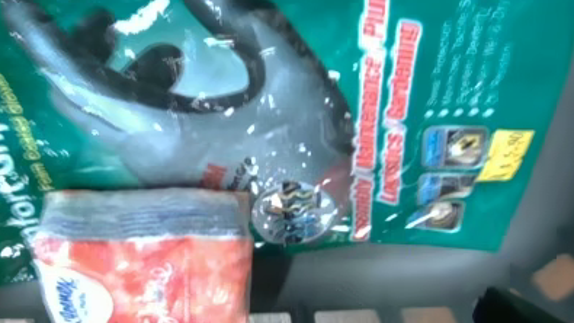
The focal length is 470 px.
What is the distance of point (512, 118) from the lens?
165 mm

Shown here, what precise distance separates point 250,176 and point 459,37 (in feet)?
0.268

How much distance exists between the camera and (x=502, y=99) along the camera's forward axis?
0.161 metres

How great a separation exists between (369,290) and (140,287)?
0.321 ft

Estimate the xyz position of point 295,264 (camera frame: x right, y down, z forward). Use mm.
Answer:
(3, 44, 205)

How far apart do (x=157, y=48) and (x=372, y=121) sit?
2.93 inches

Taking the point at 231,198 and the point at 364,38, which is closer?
the point at 364,38

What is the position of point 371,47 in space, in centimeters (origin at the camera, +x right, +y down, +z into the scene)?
(2.5, -3.5, 14.8)

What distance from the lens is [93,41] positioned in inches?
5.39

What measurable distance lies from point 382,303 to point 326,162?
0.240 ft

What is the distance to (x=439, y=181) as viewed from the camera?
17.8cm

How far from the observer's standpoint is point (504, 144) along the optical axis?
0.560ft

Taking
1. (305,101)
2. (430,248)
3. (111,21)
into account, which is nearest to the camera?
(111,21)

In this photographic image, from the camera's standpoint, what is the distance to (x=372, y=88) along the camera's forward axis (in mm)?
155

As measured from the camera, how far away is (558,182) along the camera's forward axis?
0.189 metres

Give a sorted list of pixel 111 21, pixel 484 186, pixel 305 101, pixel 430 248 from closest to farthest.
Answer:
pixel 111 21, pixel 305 101, pixel 484 186, pixel 430 248

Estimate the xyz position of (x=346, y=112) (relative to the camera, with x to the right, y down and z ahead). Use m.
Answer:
(0.019, -0.016, 0.160)

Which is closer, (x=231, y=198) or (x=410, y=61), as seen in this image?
(x=410, y=61)

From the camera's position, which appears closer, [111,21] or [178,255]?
[111,21]

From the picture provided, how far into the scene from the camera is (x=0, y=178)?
16.2 centimetres

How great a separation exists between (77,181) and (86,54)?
0.169 feet

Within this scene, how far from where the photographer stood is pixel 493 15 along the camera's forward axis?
14.6 centimetres

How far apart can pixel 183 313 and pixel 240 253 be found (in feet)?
0.107
